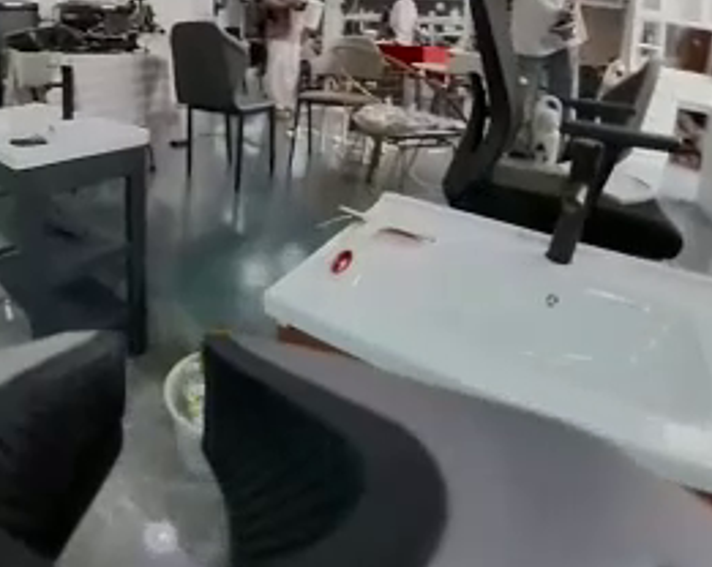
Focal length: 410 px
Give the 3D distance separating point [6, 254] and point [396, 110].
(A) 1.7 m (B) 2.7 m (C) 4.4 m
A

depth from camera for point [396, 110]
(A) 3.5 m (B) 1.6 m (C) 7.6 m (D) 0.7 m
B

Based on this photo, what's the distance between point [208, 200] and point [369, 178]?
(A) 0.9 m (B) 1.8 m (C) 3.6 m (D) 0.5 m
A

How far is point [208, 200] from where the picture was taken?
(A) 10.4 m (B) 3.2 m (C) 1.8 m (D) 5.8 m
C

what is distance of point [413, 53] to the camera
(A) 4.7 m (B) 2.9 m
B

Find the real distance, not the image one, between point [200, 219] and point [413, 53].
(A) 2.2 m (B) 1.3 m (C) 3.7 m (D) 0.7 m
A

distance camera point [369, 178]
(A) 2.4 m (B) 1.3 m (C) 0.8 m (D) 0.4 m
A

